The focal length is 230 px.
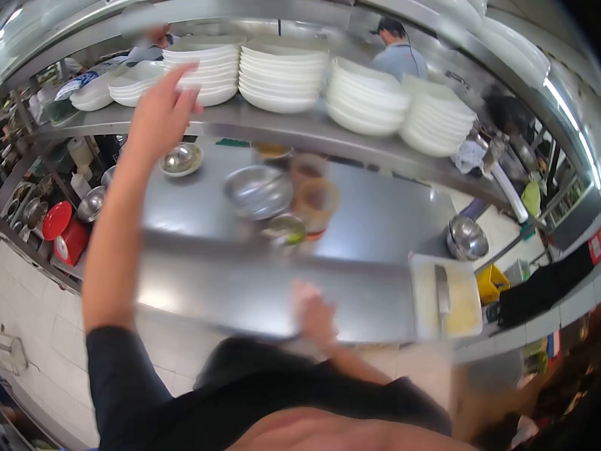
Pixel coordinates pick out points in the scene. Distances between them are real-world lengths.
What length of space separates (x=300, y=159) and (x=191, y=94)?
656 millimetres

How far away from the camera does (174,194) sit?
2.699 ft

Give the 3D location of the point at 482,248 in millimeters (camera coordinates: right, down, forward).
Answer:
(850, 104, 815)

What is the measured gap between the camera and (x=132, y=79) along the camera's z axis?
0.334 m

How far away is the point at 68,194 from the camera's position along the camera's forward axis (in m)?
0.564

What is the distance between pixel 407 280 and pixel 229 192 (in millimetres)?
739

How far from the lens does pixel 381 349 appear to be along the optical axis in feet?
3.811

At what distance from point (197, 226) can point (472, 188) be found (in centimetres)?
88.7

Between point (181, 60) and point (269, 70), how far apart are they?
14.7cm

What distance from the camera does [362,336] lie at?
0.640 metres

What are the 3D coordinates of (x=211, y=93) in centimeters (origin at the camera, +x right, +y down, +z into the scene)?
(-14.5, -22.4, 32.1)

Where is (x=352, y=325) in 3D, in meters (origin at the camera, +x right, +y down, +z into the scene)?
(0.168, 0.311, 0.667)

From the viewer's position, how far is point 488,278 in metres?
1.571

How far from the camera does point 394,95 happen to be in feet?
1.113

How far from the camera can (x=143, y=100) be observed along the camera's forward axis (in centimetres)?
18.2

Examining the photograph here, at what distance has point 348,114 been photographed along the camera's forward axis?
0.351 metres
